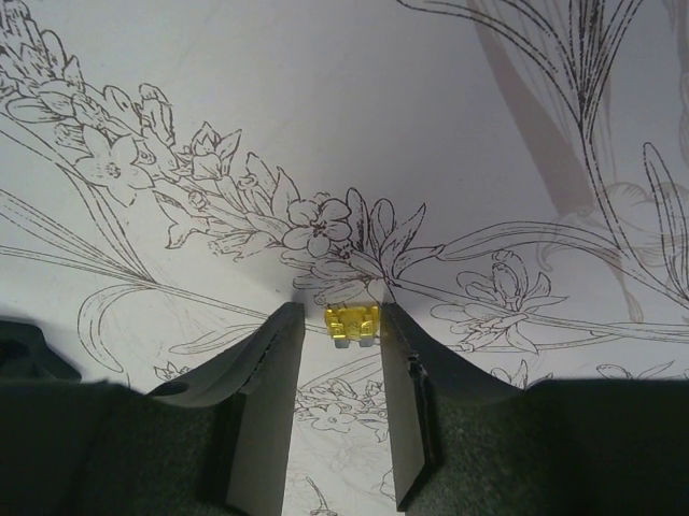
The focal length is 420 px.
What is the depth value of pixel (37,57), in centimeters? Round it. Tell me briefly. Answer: Looking through the camera, pixel (37,57) is about 10 cm away.
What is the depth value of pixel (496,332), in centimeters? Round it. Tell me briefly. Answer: Looking through the camera, pixel (496,332) is about 16 cm away.
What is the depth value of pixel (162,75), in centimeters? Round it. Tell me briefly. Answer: Looking through the camera, pixel (162,75) is about 11 cm away.
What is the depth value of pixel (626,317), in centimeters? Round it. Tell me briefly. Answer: Looking through the camera, pixel (626,317) is about 15 cm away.
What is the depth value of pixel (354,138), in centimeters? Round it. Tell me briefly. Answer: Looking through the camera, pixel (354,138) is about 12 cm away.
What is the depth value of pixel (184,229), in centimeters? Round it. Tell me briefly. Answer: Looking through the camera, pixel (184,229) is about 13 cm away.
